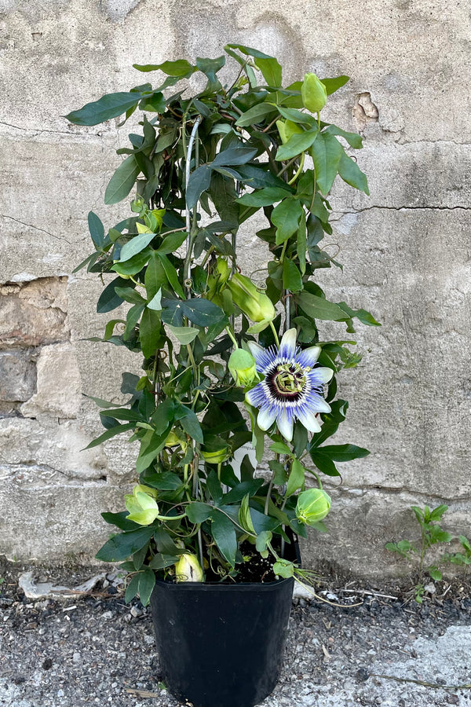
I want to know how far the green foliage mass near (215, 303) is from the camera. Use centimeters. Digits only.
79.5
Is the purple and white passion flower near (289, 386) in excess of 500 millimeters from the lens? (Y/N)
Y
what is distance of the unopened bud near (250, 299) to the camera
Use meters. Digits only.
0.789
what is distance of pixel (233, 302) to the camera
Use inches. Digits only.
31.8
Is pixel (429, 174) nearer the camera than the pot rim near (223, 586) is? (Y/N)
N
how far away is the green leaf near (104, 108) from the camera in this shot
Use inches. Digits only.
29.4
